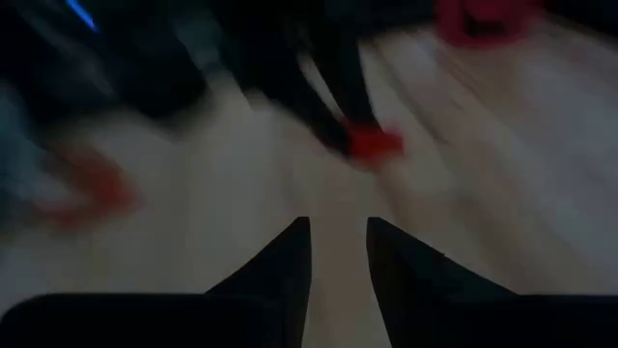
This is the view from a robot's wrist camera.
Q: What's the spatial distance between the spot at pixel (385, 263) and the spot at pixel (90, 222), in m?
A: roughly 0.323 m
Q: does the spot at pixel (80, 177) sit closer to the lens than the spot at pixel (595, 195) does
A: no
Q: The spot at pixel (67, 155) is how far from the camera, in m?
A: roughly 0.391 m
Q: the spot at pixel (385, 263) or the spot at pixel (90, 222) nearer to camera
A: the spot at pixel (385, 263)
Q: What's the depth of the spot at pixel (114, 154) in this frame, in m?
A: roughly 0.377 m
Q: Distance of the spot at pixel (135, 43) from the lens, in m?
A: roughly 0.142 m
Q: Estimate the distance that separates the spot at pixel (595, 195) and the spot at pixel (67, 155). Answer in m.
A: roughly 0.541 m
